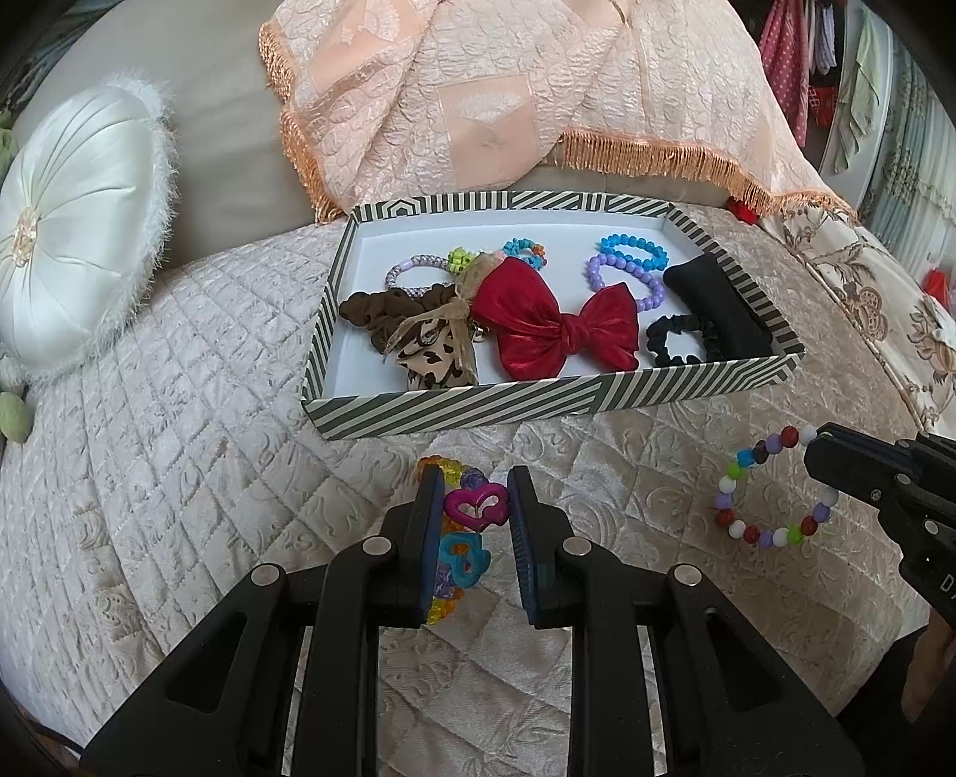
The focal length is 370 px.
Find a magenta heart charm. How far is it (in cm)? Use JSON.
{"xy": [496, 513], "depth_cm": 11.2}
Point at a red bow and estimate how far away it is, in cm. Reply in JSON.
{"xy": [515, 303], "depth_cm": 20.9}
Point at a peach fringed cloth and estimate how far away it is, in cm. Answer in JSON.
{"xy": [406, 98], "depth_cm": 30.4}
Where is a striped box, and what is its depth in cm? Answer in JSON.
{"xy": [496, 403], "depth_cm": 17.8}
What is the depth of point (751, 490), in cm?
16.4
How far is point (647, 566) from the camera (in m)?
0.145
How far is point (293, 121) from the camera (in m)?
0.265
